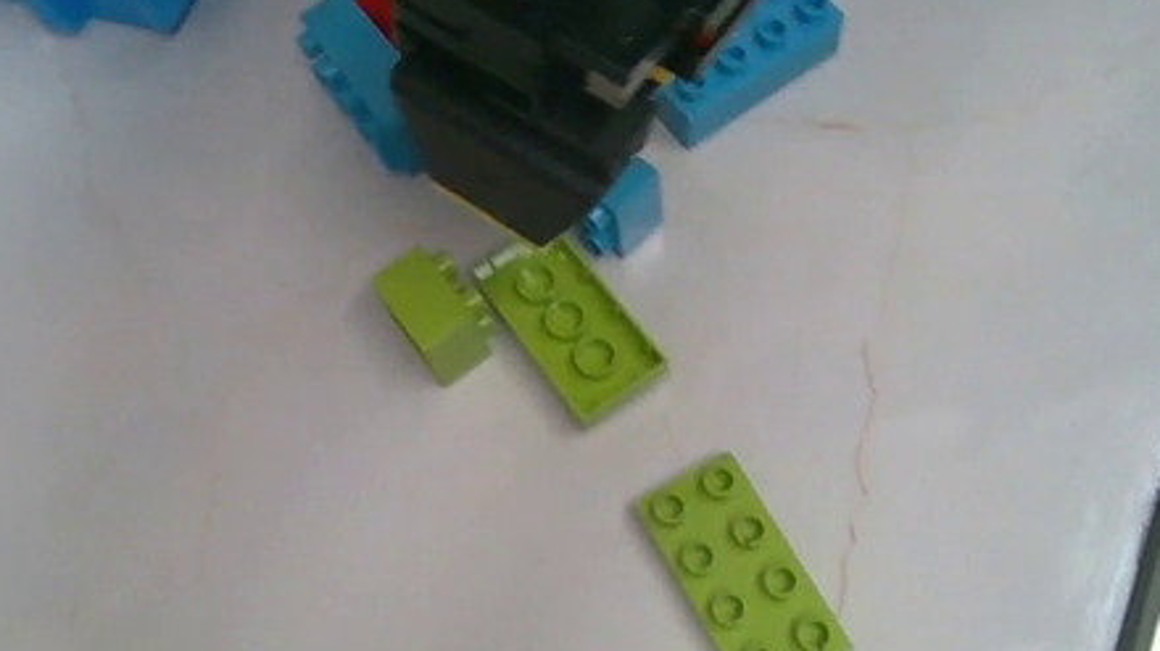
> After the wrist spins the camera 180 degrees about its viewing axis, where does the lime green lego seen at (757, 602) appear, right or left?
Left
> From the camera's angle, does the small cube seen at (436, 309) head right if it's pushed away from the lime green lego seen at (757, 602)?
No
> Cropping slivers off the image's upper edge, which object is lost sooner, the light blue lego seen at (794, 27) or the lime green lego seen at (757, 602)?
The light blue lego
> The arm must reach the light blue lego seen at (794, 27), starting from the small cube seen at (436, 309); which direction across the image is that, right or left?
Right
